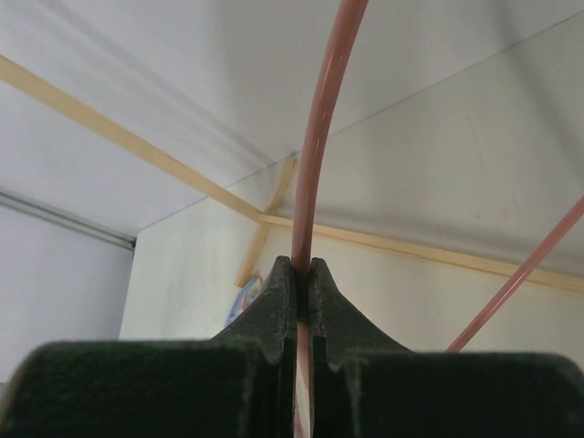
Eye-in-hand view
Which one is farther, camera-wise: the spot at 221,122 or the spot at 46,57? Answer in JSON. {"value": "spot at 221,122"}
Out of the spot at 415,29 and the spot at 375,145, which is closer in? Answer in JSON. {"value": "spot at 415,29"}
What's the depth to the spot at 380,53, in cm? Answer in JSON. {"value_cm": 60.0}
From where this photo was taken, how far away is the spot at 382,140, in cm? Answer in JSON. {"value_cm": 67.7}
